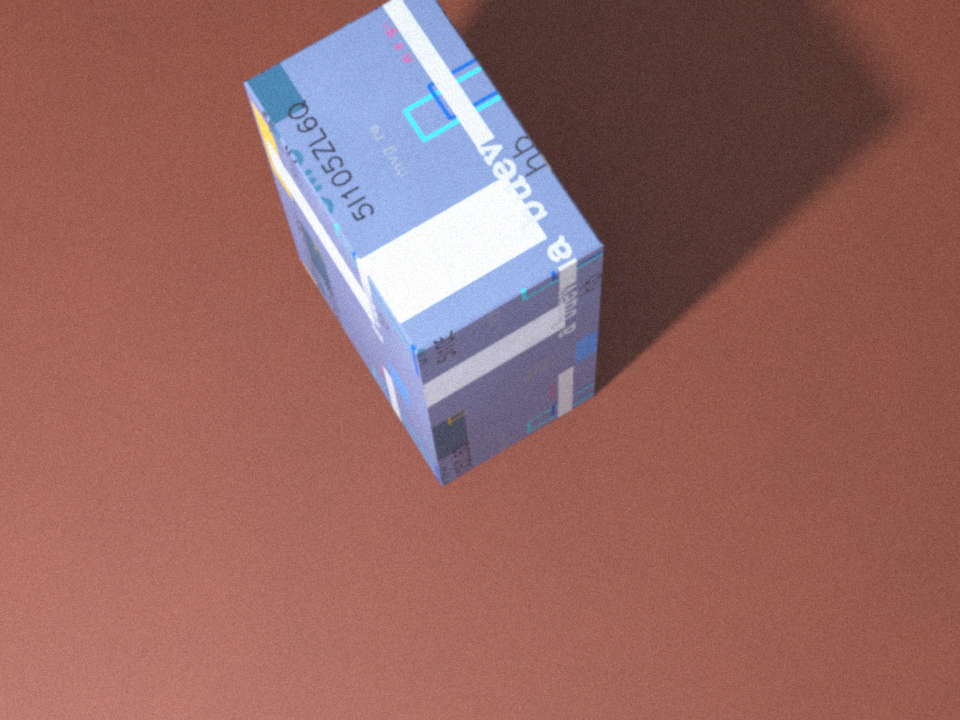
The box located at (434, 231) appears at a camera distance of 24.4 inches.
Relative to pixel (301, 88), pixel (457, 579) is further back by 4.2 inches.
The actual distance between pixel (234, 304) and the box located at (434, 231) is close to 7.0 inches.
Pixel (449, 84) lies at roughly 25.0 inches from the camera.
